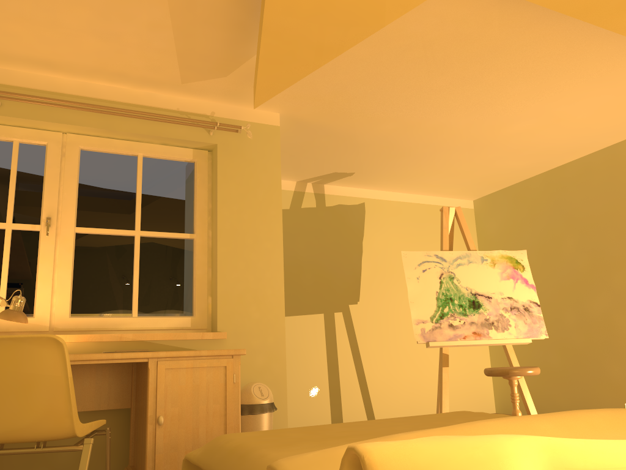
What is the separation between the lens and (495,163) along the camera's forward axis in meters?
5.16

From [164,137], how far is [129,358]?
160 cm

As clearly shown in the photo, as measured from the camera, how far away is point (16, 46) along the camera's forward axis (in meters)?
3.00

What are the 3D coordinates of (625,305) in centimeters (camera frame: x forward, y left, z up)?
(461, -266, -60)

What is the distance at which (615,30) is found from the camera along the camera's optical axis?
8.62ft

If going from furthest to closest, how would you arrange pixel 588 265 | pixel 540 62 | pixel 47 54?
pixel 588 265 > pixel 540 62 > pixel 47 54

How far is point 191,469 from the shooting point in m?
1.83

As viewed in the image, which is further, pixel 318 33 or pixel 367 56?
pixel 367 56

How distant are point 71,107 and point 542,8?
8.84 feet

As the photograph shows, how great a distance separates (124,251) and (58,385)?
4.99 ft

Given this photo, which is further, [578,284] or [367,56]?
[578,284]

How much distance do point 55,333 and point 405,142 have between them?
3.00 m

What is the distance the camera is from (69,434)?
200 centimetres

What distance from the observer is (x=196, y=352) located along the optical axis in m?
2.63

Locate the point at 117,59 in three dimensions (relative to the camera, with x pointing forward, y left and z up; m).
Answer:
(3.16, 1.14, 1.02)

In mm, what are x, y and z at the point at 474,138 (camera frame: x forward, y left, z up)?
(4535, -1353, 810)

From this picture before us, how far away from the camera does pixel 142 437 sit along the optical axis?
2.71 m

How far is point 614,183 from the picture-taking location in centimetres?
477

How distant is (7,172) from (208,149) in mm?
1241

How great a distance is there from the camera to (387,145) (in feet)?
15.2

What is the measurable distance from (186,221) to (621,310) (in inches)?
146

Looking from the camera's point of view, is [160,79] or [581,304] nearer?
[160,79]

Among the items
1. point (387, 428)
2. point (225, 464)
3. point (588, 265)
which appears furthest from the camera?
point (588, 265)
